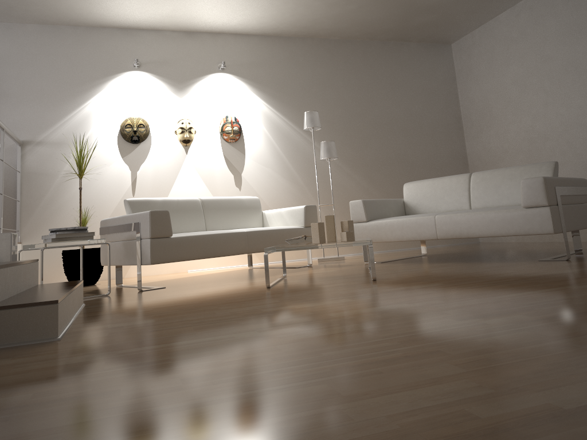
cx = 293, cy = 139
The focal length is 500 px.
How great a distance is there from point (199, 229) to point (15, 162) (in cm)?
216

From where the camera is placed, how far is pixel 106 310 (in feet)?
9.03

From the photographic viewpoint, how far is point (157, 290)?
3.62 m

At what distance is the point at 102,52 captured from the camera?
5675 mm

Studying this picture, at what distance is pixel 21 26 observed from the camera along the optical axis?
5.46m

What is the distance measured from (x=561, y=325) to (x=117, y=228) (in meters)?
3.37

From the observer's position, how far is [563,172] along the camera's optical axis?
541cm

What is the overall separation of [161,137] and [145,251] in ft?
7.28

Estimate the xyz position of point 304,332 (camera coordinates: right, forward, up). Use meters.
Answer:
(0.04, 1.72, -0.66)

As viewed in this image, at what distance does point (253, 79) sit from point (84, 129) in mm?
2021

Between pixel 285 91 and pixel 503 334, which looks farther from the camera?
pixel 285 91

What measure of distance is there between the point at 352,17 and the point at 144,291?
155 inches

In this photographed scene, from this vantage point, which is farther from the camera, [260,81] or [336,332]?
[260,81]

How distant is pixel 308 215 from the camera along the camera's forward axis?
4768mm

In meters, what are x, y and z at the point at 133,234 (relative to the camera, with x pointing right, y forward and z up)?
(-1.22, 3.83, -0.72)

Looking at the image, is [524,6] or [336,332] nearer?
[336,332]

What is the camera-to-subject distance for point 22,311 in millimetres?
1940

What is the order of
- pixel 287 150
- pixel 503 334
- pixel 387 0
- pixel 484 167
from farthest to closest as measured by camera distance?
pixel 484 167 > pixel 287 150 > pixel 387 0 > pixel 503 334

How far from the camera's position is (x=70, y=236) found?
3.53 m

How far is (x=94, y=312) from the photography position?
269cm

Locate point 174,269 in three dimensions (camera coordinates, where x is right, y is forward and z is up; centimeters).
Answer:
(-129, 546, -141)

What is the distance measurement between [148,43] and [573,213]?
4638 millimetres

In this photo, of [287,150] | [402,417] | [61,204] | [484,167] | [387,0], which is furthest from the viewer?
[484,167]
